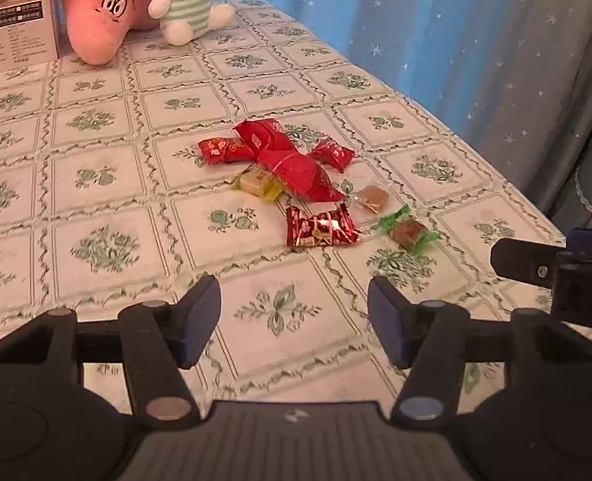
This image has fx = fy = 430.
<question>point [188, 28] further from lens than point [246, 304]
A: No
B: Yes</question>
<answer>B</answer>
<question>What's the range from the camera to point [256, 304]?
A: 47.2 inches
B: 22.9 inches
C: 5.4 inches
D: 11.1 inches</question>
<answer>D</answer>
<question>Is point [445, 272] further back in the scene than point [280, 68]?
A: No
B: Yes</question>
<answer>A</answer>
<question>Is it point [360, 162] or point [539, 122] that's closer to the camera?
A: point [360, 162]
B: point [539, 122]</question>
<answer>A</answer>
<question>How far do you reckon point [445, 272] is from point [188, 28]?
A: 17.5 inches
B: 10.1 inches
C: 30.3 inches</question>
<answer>A</answer>
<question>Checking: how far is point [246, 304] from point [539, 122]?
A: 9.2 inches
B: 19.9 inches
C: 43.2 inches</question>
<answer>C</answer>
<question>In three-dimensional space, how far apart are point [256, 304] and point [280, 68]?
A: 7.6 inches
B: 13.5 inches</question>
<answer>B</answer>
